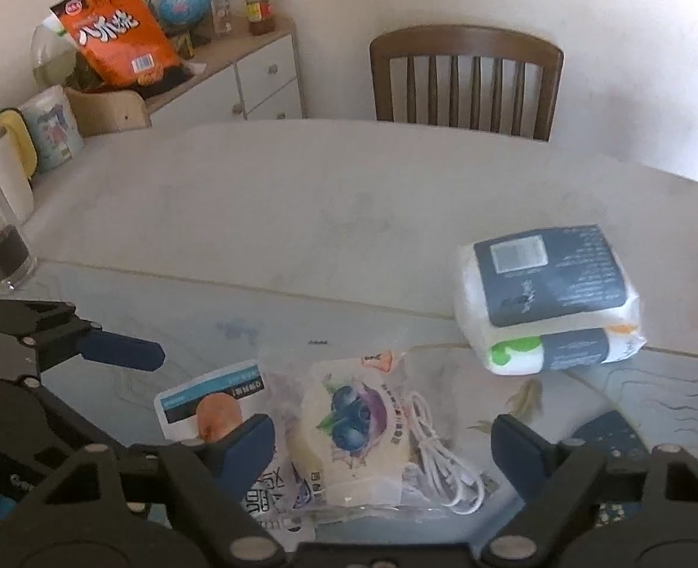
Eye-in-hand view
the point at (x=156, y=92) → the orange snack bag seen at (x=110, y=26) length - 0.16 m
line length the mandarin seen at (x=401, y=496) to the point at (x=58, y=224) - Not found
sideboard in view - Yes
pouch (x, y) - (x=216, y=405)
